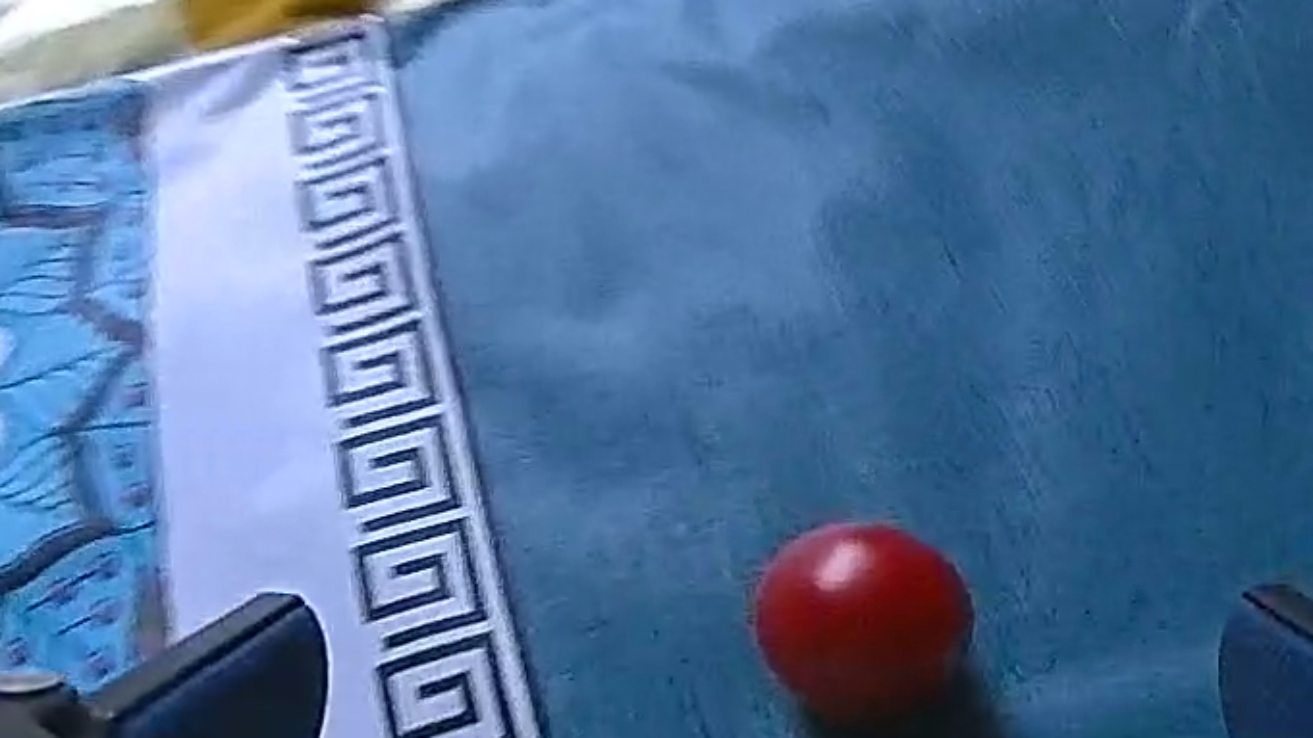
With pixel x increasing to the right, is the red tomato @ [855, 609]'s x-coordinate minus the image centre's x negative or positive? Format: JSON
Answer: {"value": "positive"}
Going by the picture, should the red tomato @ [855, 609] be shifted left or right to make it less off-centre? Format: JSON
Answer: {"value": "left"}
